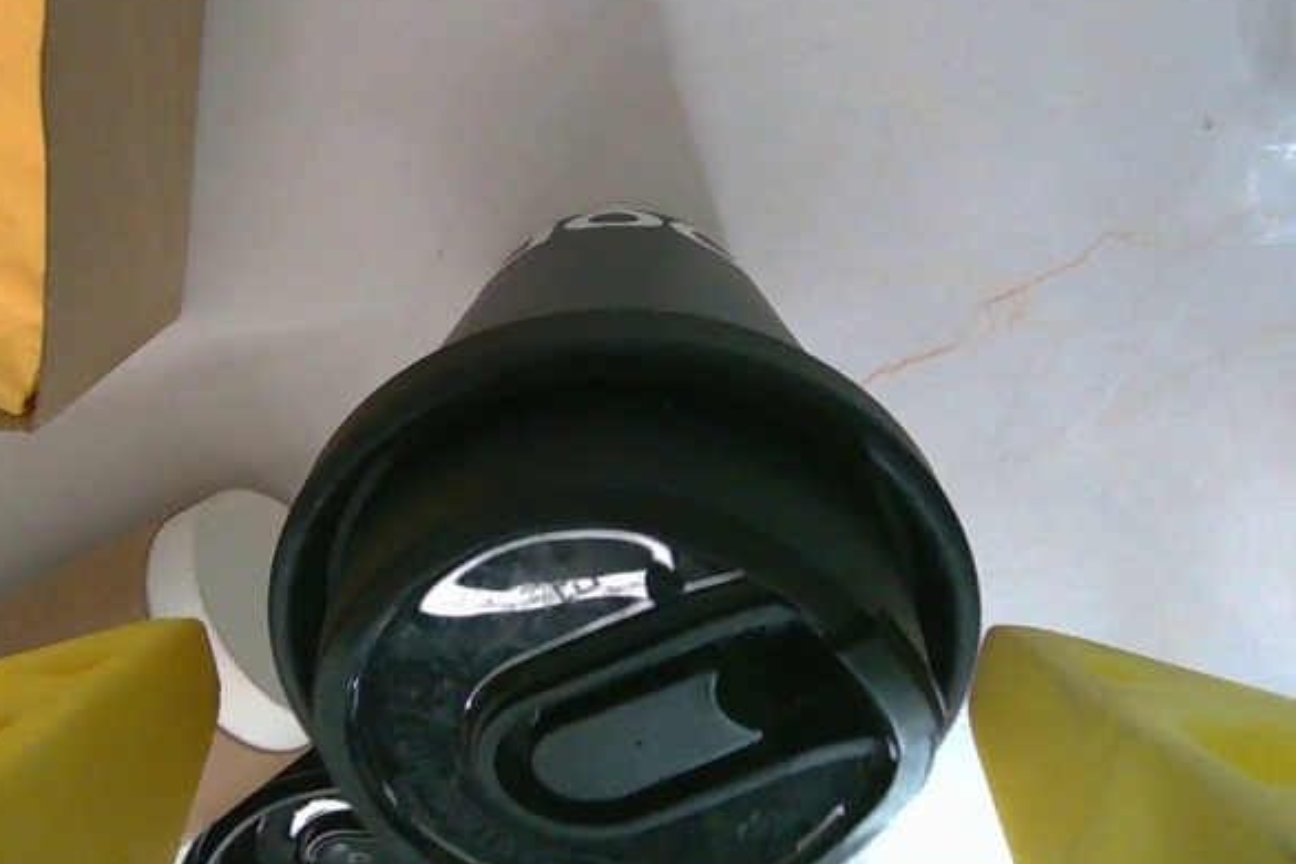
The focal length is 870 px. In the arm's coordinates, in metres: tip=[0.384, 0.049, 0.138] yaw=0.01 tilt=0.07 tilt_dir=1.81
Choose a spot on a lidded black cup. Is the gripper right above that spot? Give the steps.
Lidded black cup: pixel (622, 597)
Spot straight below the gripper: (596, 666)
Error right in the image ~ 0.002 m
Error up in the image ~ 0.012 m
Image right, in the arm's axes = (cos(yaw), sin(yaw)) = (cos(0.01), sin(0.01)) = (1.000, 0.010)
Image up, in the arm's axes = (-sin(yaw), cos(yaw)) = (-0.010, 1.000)
Move = error right * image right + error up * image up = 0.002 * (1.000, 0.010) + 0.012 * (-0.010, 1.000) = (0.002, 0.012) m
Goal = tip + move = (0.384, 0.049) + (0.002, 0.012) = (0.386, 0.061) m
Distance to move = sqrt(0.002**2 + 0.012**2) = 0.012 m
Lined up (within 0.02 m)? 0.012 < 0.02, so yes
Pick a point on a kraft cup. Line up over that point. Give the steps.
Kraft cup: pixel (36, 604)
Spot straight below the gripper: (596, 666)
Error right in the image ~ -0.126 m
Error up in the image ~ -0.059 m, after correcting for the viewing angle (in raw pixels, the point is above the landing spot)
Image right, in the arm's axes = (cos(yaw), sin(yaw)) = (cos(0.01), sin(0.01)) = (1.000, 0.010)
Image up, in the arm's axes = (-sin(yaw), cos(yaw)) = (-0.010, 1.000)
Move = error right * image right + error up * image up = -0.126 * (1.000, 0.010) + (-0.059) * (-0.010, 1.000) = (-0.125, -0.060) m
Goal = tip + move = (0.384, 0.049) + (-0.125, -0.060) = (0.259, -0.011) m
Distance to move = sqrt((-0.125)**2 + (-0.060)**2) = 0.139 m
Lined up before the move (within 0.02 m)? 0.139 >= 0.02, so no
